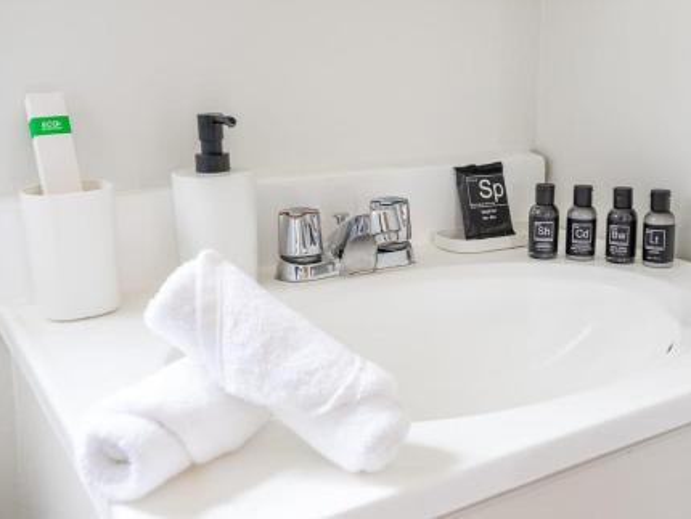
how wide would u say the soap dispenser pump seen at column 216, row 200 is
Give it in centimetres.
Approx. 7.5 centimetres.

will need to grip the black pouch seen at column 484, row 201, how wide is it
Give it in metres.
Approx. 0.050 metres.

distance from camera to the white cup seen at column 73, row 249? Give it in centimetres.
Approx. 107.8 centimetres.

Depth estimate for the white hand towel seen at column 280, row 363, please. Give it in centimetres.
Approx. 84.6 centimetres.

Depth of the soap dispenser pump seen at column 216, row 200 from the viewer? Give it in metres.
Approx. 1.150 metres.

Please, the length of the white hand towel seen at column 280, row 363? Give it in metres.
Approx. 0.193 metres.

